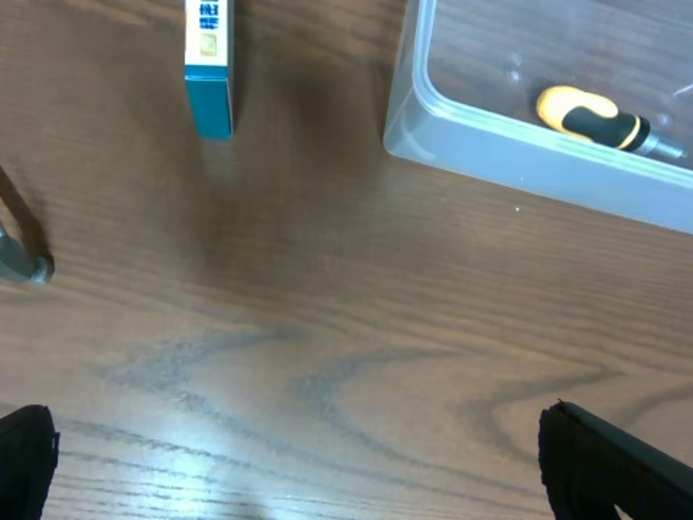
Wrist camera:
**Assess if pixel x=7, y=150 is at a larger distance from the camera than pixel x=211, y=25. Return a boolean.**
True

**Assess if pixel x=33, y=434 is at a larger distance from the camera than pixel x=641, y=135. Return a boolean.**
False

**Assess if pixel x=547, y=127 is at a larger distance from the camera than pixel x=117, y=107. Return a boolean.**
True

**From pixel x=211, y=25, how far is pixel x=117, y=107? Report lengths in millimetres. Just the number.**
101

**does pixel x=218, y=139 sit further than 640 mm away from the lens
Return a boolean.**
False

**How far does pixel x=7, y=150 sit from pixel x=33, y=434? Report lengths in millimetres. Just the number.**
256

